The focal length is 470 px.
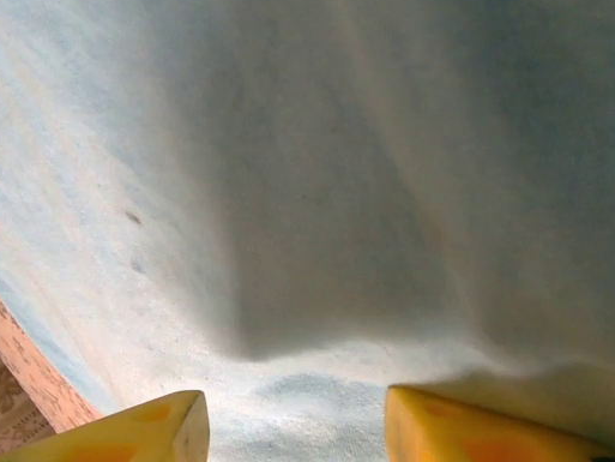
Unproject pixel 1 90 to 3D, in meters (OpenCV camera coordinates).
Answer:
(-0.095, -0.043, 0.141)

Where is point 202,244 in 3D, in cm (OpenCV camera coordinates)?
(-2.7, 0.3, 11.7)

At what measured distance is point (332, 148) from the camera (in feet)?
0.256

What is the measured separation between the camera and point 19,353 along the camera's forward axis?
0.429 meters

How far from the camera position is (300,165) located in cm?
8.4

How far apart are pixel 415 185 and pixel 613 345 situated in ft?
0.116

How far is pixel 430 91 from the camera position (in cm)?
6.3

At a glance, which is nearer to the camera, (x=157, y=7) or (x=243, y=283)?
(x=157, y=7)

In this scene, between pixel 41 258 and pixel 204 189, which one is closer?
pixel 204 189

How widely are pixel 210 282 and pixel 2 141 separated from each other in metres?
0.099

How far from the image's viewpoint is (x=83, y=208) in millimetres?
148

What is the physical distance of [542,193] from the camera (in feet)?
0.201

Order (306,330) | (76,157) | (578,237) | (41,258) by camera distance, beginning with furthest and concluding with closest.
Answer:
(41,258)
(76,157)
(306,330)
(578,237)

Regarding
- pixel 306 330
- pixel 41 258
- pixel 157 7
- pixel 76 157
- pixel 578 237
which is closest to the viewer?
pixel 578 237

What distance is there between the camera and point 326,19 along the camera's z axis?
0.067 meters

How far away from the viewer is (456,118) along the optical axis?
0.207 ft

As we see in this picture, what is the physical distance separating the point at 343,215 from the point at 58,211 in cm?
12.2

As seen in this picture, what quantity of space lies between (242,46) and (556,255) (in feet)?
0.190

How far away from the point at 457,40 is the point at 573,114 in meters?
0.016

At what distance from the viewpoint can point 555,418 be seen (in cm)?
7.7

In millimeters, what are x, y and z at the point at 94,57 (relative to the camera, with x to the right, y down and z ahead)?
(-48, -39, 104)

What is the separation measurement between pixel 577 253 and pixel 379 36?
0.129 feet

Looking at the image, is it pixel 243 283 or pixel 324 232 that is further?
pixel 243 283
